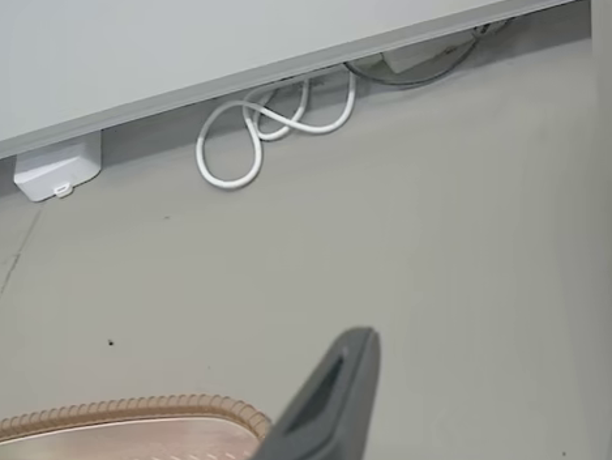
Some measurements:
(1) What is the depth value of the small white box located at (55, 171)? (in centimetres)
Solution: 89.4
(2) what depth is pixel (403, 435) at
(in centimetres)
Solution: 47.7
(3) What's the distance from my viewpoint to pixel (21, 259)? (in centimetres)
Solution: 84.2
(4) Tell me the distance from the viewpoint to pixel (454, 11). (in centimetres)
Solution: 69.3
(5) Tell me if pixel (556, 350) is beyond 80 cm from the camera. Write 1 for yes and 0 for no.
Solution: 0
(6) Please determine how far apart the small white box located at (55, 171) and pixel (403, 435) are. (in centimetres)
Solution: 59.2
